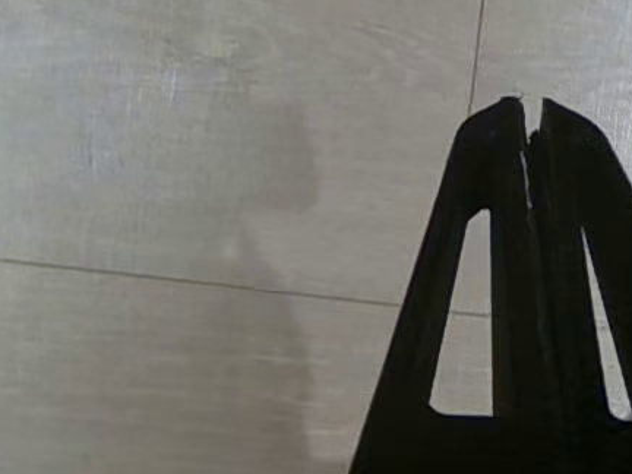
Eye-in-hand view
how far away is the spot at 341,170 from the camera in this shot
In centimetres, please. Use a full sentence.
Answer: The depth at the spot at 341,170 is 55.4 cm.
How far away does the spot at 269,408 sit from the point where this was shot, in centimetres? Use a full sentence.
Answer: From the lens, the spot at 269,408 is about 58.2 cm away.
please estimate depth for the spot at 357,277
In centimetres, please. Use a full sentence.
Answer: The spot at 357,277 sits 56.2 cm from the camera.
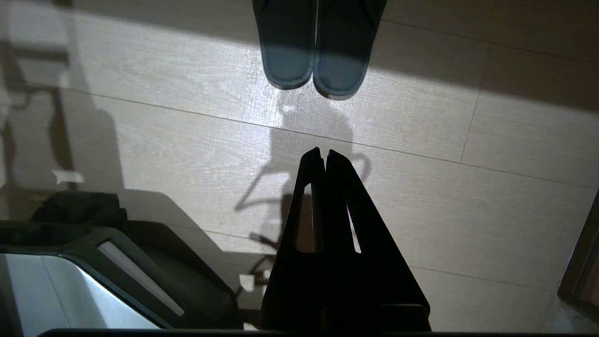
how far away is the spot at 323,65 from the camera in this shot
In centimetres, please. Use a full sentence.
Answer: The depth at the spot at 323,65 is 45.9 cm.
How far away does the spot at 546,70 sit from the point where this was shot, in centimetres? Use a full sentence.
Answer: From the lens, the spot at 546,70 is about 47.8 cm away.
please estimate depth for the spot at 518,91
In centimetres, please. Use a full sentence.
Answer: The spot at 518,91 sits 48.4 cm from the camera.
